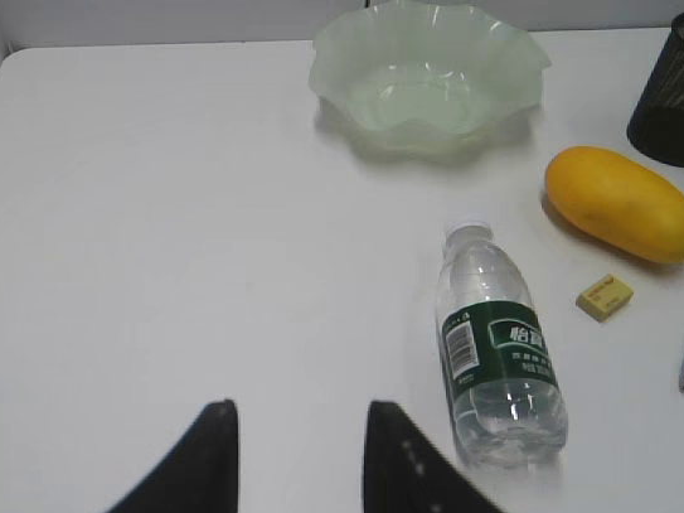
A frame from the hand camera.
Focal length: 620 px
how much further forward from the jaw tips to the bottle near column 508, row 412 Close to 7.5 in.
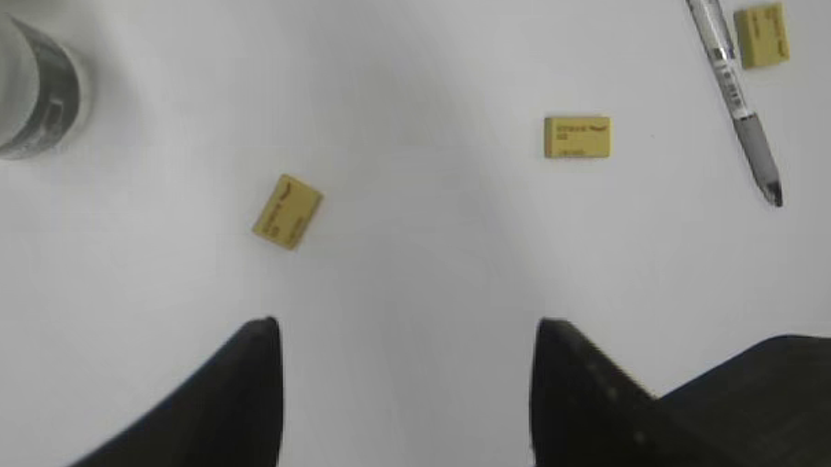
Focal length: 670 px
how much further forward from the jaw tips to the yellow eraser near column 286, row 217 Close to 7.9 in.
